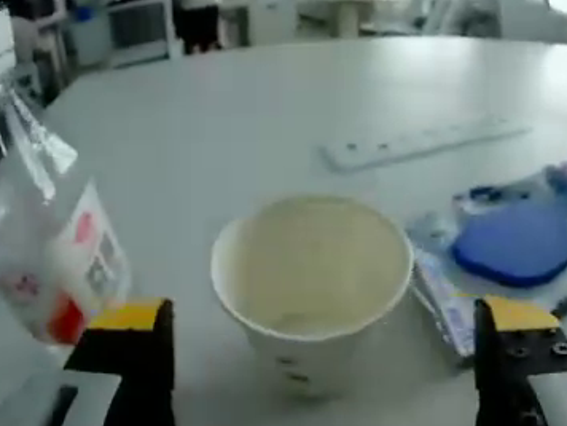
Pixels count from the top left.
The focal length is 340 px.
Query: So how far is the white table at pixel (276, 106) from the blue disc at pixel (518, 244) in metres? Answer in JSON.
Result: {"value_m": 0.340}
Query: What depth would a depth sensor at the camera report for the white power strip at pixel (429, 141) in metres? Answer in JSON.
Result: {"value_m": 0.334}
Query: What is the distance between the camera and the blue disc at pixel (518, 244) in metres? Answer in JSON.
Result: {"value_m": 0.189}
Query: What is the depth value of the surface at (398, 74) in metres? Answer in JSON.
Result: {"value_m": 0.531}
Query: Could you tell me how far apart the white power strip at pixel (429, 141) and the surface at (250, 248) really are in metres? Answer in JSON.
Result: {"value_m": 0.273}
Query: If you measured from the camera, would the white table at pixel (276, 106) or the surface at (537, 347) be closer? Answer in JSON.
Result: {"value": "surface at (537, 347)"}
